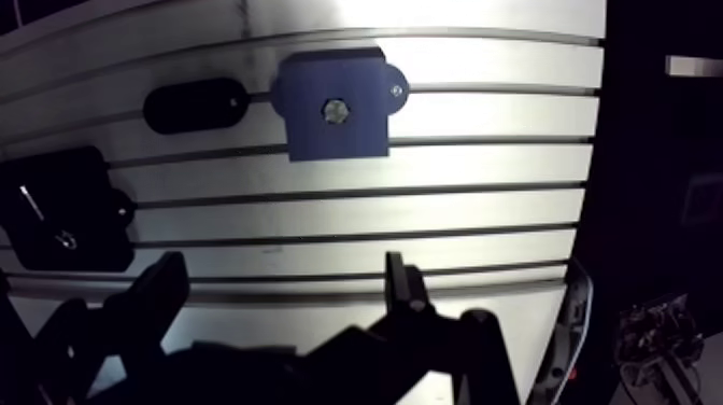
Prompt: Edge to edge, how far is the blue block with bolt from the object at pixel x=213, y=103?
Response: About 23 mm

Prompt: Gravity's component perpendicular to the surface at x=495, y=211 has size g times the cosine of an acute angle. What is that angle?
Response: About 0 deg

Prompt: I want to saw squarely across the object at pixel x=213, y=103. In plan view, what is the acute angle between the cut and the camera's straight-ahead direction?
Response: About 2 deg

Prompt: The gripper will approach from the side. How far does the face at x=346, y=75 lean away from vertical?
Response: About 89 deg

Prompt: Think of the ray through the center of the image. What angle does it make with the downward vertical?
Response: About 28 deg

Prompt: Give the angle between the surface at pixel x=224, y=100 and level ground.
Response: About 9 deg

